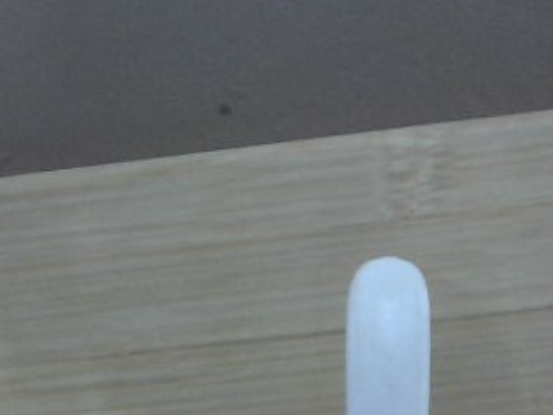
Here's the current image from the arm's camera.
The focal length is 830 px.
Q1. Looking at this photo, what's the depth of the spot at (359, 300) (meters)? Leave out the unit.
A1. 0.149

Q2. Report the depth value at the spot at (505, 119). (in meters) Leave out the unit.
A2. 0.175

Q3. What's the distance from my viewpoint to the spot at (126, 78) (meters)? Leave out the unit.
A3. 0.203

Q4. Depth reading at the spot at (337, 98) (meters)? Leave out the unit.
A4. 0.195

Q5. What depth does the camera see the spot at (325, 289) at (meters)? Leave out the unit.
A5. 0.182

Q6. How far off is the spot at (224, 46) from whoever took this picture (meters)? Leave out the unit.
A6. 0.198

